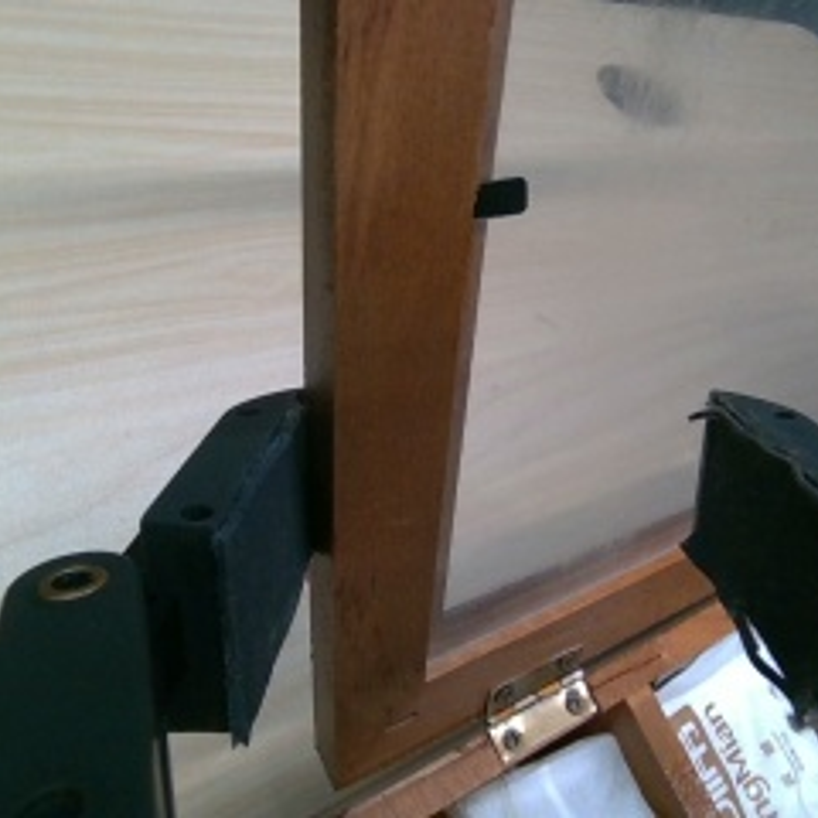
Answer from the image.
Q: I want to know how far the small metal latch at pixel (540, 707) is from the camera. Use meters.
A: 0.146 meters
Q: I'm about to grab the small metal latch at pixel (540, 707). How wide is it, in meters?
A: 0.013 meters
